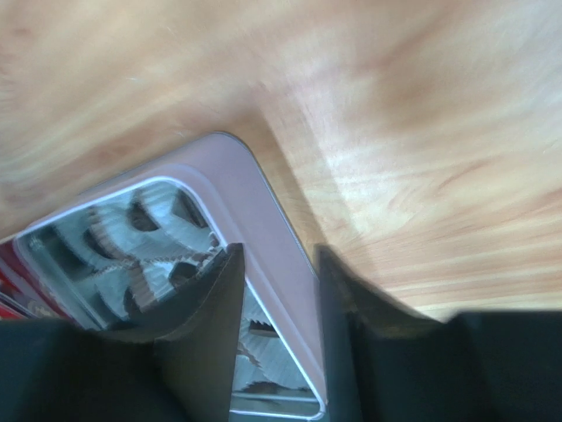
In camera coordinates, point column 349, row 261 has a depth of 234 mm.
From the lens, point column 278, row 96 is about 195 mm away.
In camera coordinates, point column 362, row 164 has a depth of 198 mm.
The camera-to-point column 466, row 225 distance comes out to 194 mm.
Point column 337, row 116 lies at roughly 190 mm from the camera.
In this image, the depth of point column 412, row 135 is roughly 181 mm.
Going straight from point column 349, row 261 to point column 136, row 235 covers 148 mm.
